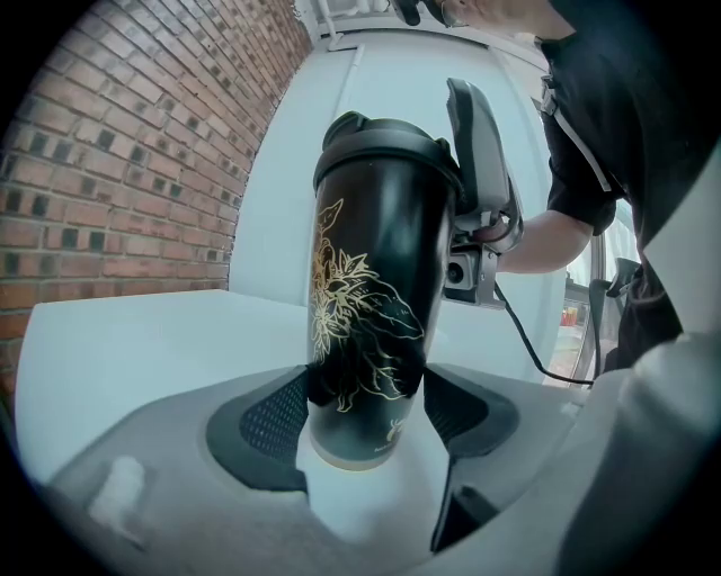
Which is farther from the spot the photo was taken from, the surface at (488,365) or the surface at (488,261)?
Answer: surface at (488,365)
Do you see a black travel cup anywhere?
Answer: yes
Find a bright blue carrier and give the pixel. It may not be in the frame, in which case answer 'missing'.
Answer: missing
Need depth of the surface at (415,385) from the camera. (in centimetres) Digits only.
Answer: 9.6
